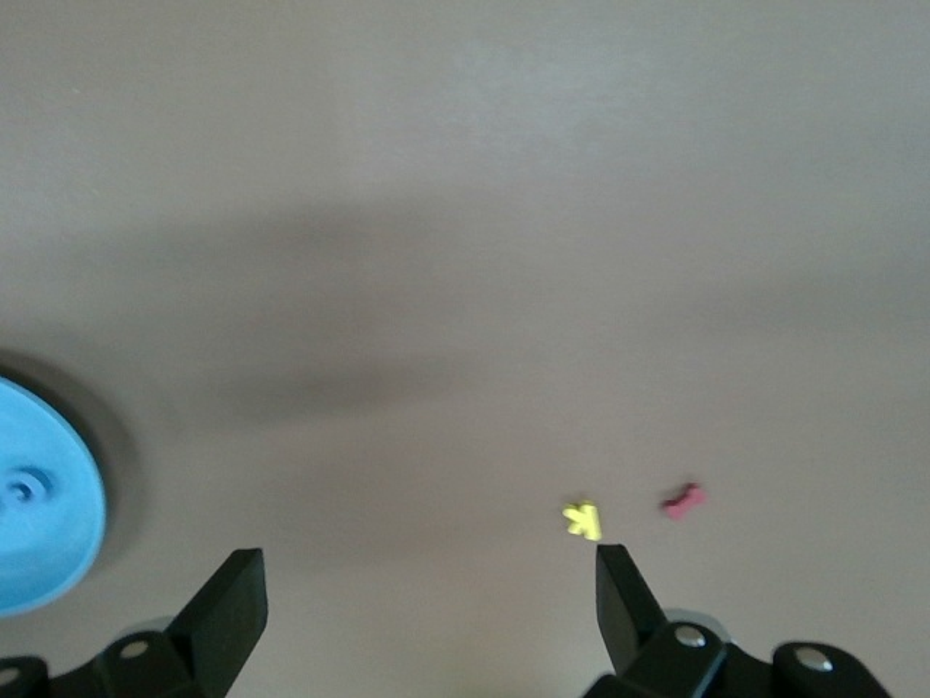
Question: can u tell if the blue plate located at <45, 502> is left or right of gripper
Answer: left

Question: Along the tool's pointing axis, how far past the tip is the blue plate (inches)? Digits only.
Answer: 9.2

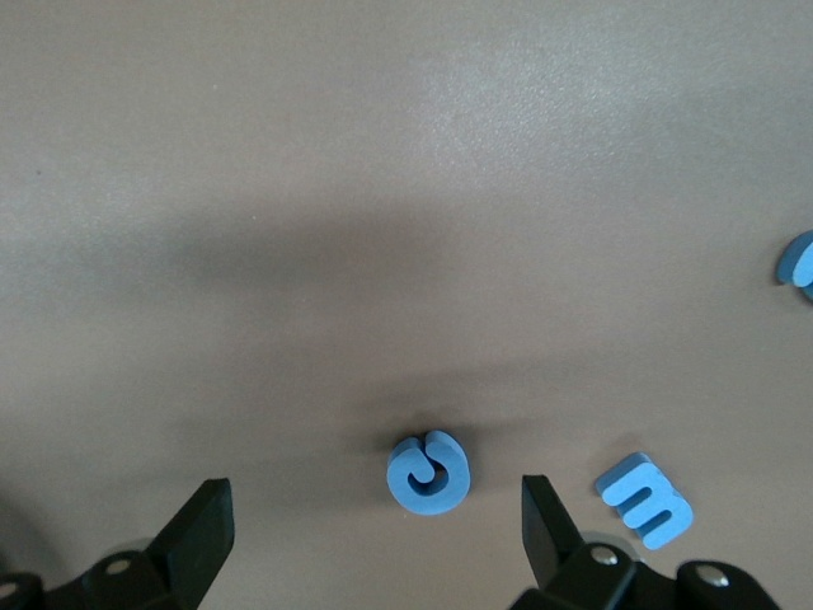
Question: can u tell if the round blue letter located at <430, 473> is left or right of gripper
Answer: right

Question: Along the tool's pointing axis, how far past the tip is the round blue letter located at <430, 473> (inches)? Digits only.
Answer: 1.0

